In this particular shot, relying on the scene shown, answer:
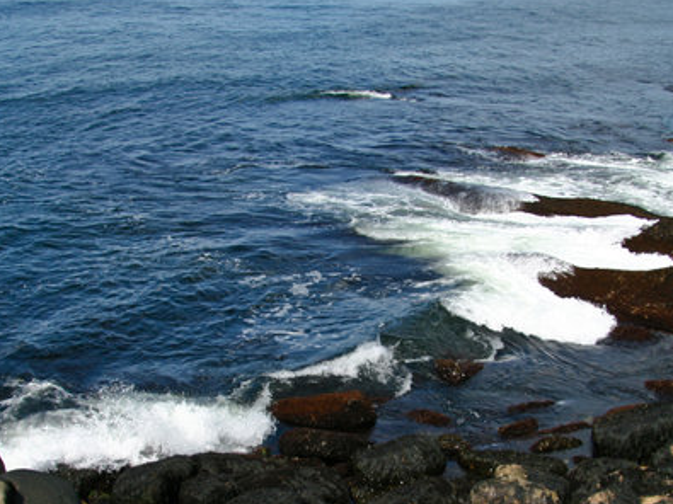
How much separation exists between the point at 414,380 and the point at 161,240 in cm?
1233

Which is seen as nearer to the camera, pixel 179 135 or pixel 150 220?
pixel 150 220

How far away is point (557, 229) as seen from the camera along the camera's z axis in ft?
92.0

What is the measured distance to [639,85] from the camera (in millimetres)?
52172

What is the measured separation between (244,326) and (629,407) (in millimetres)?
10298

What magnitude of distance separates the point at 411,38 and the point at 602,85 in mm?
22545

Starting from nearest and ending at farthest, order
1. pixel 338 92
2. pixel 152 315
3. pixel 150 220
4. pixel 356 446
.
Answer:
1. pixel 356 446
2. pixel 152 315
3. pixel 150 220
4. pixel 338 92

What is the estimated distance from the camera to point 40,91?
48.5m

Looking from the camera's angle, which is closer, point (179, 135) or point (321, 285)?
point (321, 285)

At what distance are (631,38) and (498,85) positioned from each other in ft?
78.6

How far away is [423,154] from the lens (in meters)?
38.3

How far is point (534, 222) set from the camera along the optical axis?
95.0ft

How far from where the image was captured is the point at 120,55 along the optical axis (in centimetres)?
6009

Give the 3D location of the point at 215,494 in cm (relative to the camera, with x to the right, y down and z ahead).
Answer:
(-215, 433, 1494)

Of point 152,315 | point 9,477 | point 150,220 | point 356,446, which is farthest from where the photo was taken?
point 150,220

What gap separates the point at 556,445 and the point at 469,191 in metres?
16.6

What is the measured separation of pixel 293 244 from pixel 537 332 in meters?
9.66

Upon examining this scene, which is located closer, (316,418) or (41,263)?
(316,418)

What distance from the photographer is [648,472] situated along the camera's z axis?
14.5 meters

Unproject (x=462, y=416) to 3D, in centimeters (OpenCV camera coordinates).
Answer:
(277, 361, 1815)

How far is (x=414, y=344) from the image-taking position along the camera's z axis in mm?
21022

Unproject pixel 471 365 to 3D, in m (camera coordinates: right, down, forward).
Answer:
(3.27, 2.75, 20.13)

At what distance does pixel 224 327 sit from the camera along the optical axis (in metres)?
22.8
